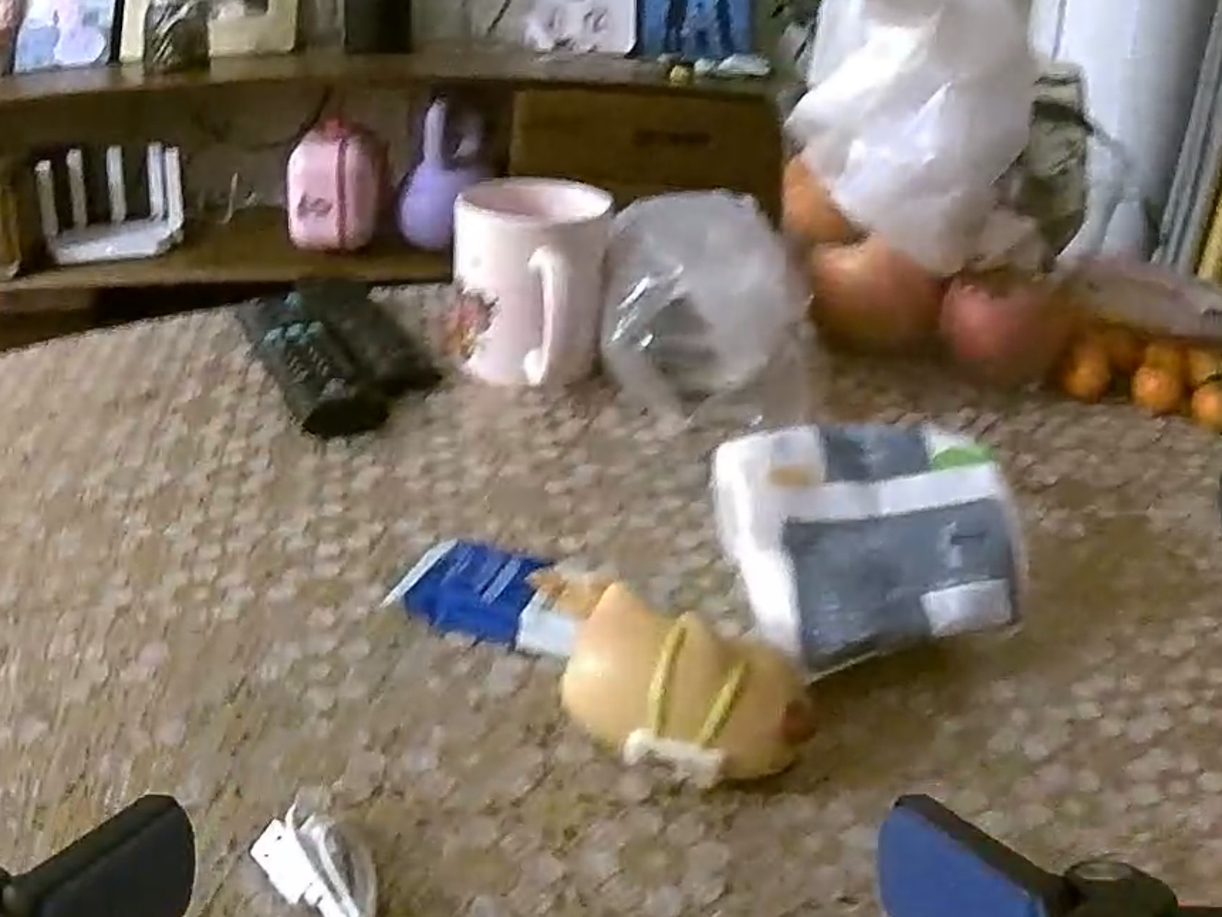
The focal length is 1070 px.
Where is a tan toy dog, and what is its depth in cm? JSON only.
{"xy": [671, 691], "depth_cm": 30.0}
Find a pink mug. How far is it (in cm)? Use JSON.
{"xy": [529, 242], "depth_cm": 50.9}
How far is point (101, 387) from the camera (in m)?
0.542
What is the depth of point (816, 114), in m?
0.540
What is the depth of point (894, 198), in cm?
53.1
